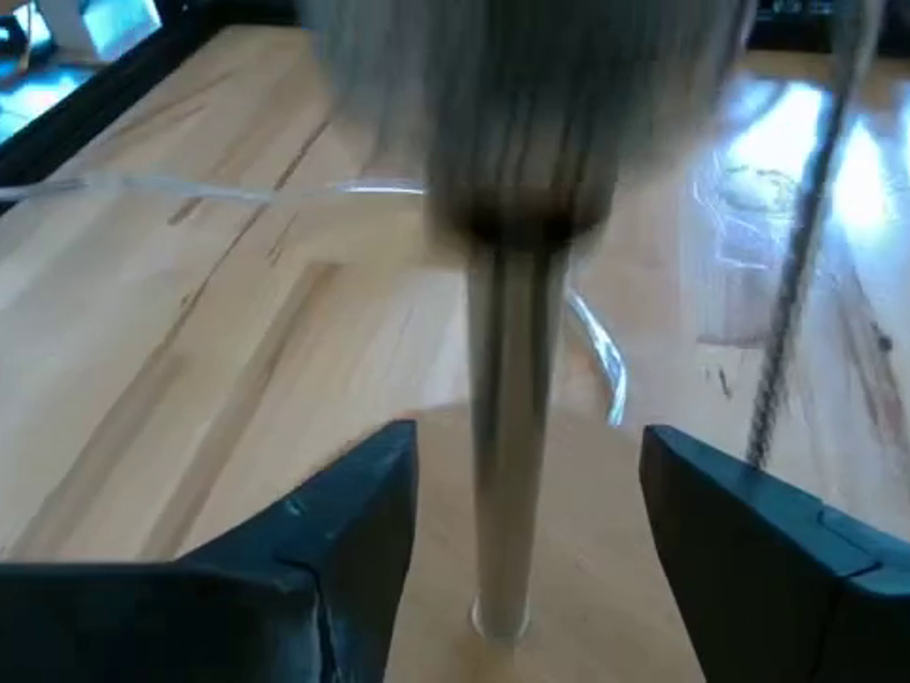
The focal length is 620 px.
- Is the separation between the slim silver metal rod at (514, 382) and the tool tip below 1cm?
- No
